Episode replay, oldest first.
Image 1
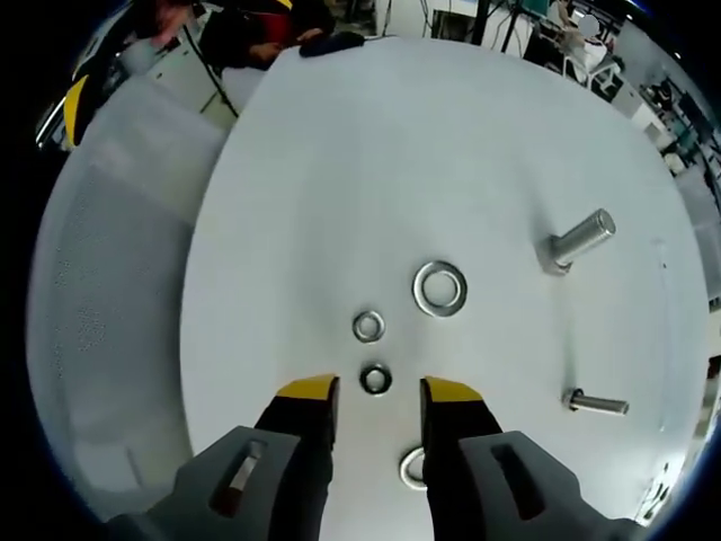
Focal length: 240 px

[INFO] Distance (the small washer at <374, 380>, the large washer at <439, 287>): 71 millimeters
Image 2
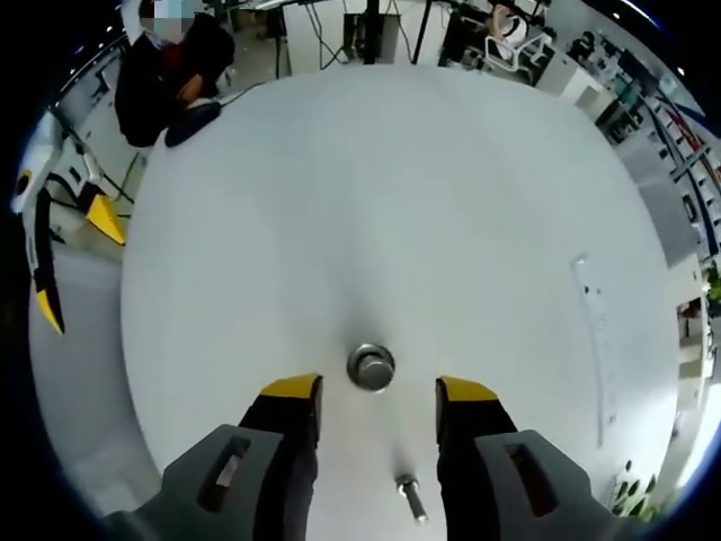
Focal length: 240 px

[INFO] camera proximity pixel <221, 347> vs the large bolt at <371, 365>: the large bolt at <371, 365>
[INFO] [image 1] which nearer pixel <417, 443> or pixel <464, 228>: pixel <417, 443>
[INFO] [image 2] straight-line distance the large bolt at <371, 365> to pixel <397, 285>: 95 millimeters
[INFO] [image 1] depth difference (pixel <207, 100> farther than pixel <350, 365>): 1138 millimeters
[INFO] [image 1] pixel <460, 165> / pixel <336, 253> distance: 127 millimeters
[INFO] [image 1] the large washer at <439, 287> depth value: 148 millimeters
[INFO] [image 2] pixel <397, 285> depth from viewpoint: 204 millimeters
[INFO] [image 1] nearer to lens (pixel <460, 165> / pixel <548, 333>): pixel <548, 333>
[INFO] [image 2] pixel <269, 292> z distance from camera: 196 millimeters
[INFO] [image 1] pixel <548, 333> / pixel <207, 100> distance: 2463 millimeters
